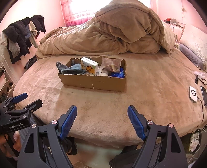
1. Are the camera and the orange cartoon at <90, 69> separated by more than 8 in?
Yes.
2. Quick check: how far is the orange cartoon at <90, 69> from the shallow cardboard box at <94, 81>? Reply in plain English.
The distance of the orange cartoon at <90, 69> from the shallow cardboard box at <94, 81> is about 4.7 cm.
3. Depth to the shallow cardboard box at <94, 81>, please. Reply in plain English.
The estimated depth of the shallow cardboard box at <94, 81> from the camera is 26.4 cm.
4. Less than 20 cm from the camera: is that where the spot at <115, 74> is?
No.
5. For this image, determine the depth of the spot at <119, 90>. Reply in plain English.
The spot at <119, 90> lies at roughly 27.4 cm from the camera.
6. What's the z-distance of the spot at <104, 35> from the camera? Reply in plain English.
The spot at <104, 35> has a depth from the camera of 43.8 cm.
